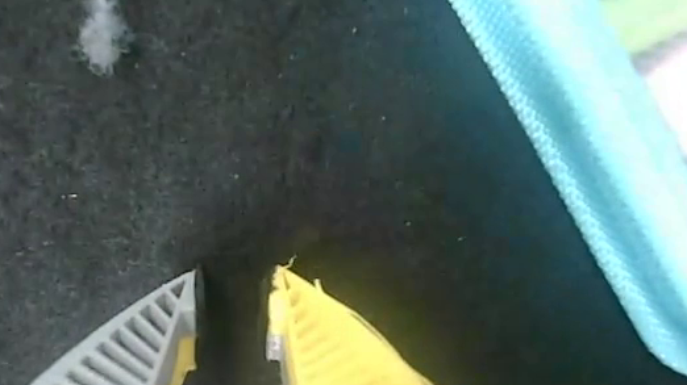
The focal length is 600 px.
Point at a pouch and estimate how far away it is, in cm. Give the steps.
Pixel: (554, 112)
Edge pixels: (533, 146), (644, 82)
Size in pixels = sqrt((644 - 533)^2 + (146 - 82)^2) = 128 px
True size ≈ 2.2 cm
Depth = focal length * true size / size in pixels = 600 * 2.2 / 128 = 10.3 cm
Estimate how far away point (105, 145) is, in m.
0.111
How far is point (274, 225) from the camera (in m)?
0.114
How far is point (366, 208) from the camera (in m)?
0.114
